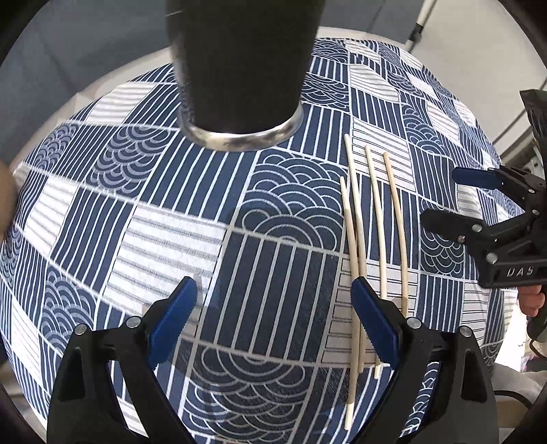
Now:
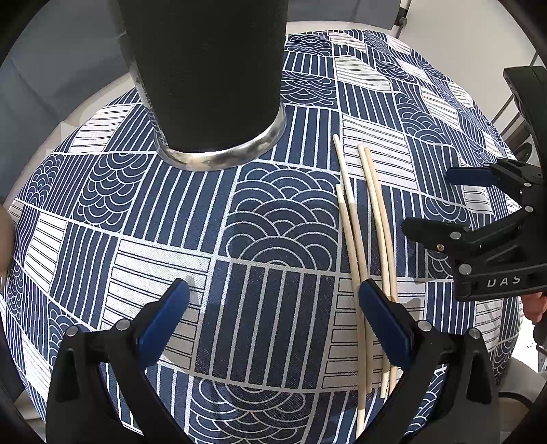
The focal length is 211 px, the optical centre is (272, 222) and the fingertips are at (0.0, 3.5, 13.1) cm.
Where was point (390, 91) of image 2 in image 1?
[398, 102]
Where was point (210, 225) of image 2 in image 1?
[228, 200]
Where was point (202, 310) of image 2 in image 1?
[214, 278]
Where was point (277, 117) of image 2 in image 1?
[295, 112]
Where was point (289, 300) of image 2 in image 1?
[297, 273]
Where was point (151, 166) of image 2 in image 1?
[173, 141]
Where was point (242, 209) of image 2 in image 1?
[259, 188]
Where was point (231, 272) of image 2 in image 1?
[245, 243]
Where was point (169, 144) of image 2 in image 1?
[196, 121]
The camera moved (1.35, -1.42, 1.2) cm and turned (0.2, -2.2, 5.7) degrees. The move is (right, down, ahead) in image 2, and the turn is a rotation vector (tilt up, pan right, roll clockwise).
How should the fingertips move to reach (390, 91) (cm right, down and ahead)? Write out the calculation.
In image 1: (398, 102)
Lens distortion: too large to triangulate
Depth ≈ 19.5 cm
Right of the camera ≈ 14.9 cm
Down from the camera ≈ -16.6 cm
Offset = (right, down, depth) - fingertips = (14.9, -16.6, 19.5) - (0.0, 3.5, 13.1) = (14.9, -20.1, 6.4) cm
Between the fingers? no
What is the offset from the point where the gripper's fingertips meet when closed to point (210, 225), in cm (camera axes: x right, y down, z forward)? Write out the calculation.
In image 1: (228, 200)
Lens distortion: small
Without the rotation = (228, 200) rotated by (-0.2, 2.2, -5.7) degrees = (234, 205)
Disparity in x = 234 - 210 = 24 px
Pixels from centre = 234 - 272 = -38 px
Depth = (focal length * move right - pixels from centre * move ahead) / disparity = (211 * 1.35 - (-38) * 1.2) / 24 = (284.85 - (-45.6)) / 24 = 330.45 / 24 = 13.8 cm
Right of the camera = (x - centre x) * depth / focal length = (210 - 272) * 13.8 / 211 = -4.1 cm
Down from the camera = (y - centre y) * depth / focal length = (225 - 222) * 13.8 / 211 = 0.2 cm
Offset = (right, down, depth) - fingertips = (-4.1, 0.2, 13.8) - (0.0, 3.5, 13.1) = (-4.1, -3.3, 0.7) cm
Between the fingers? no
